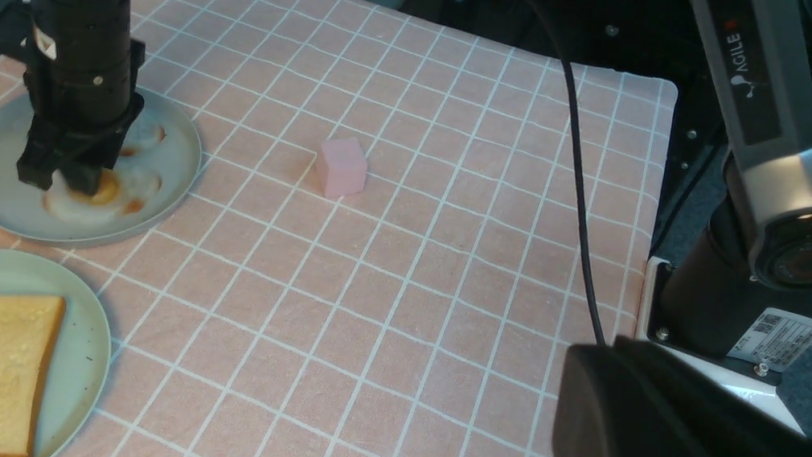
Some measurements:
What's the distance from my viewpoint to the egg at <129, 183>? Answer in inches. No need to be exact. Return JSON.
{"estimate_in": 25}
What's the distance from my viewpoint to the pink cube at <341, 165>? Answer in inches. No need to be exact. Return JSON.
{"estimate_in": 25}
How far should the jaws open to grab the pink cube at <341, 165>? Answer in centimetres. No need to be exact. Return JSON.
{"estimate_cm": 4}
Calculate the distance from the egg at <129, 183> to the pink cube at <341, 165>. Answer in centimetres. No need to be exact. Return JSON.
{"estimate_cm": 18}
